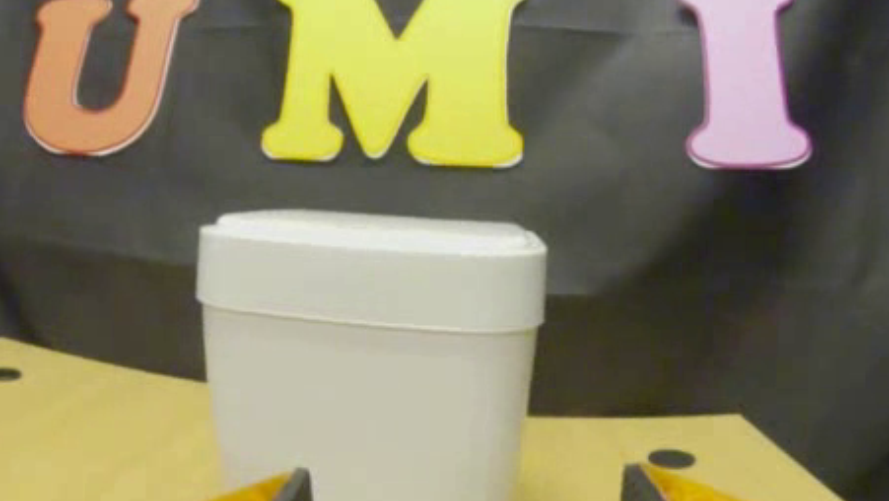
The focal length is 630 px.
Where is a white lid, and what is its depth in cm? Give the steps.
Position in the image: (430, 275)
Opposite edges: (200, 259), (544, 281)
Size in the image = √((544 − 200)² + (281 − 259)²) = 345 px
Actual size ≈ 18.4 cm
Distance = focal length × actual size ÷ size in the image = 630 × 18.4 ÷ 345 = 33.6 cm
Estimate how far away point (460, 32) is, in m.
0.792
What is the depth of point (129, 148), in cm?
81.6
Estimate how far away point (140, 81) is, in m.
0.825
